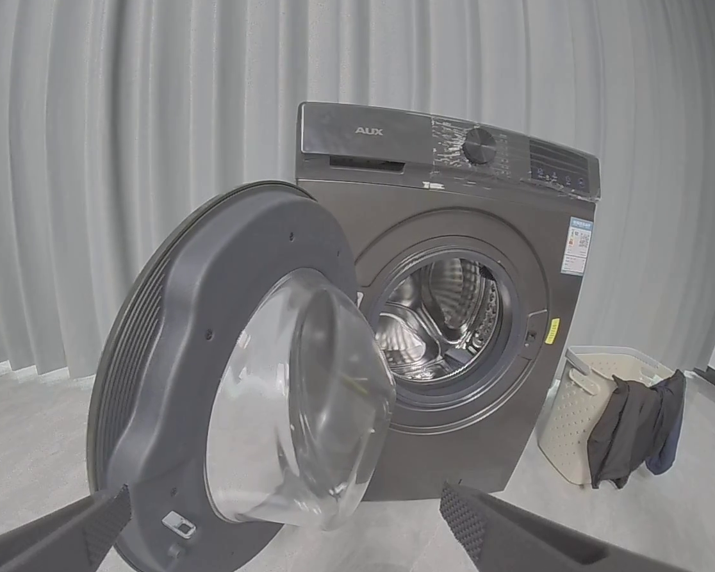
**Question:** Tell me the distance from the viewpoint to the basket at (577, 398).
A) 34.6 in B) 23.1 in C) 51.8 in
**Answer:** A) 34.6 in

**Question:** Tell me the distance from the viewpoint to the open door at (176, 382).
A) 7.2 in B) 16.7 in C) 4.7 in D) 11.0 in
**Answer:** A) 7.2 in

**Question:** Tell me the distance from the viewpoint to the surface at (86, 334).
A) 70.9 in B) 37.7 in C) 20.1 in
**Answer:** B) 37.7 in

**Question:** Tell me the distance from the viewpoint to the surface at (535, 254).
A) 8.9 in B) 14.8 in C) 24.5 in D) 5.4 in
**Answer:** C) 24.5 in

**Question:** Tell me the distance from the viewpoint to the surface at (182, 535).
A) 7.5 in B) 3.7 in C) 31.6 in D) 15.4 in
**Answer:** A) 7.5 in

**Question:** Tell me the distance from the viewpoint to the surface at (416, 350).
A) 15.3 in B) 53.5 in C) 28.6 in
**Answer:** C) 28.6 in

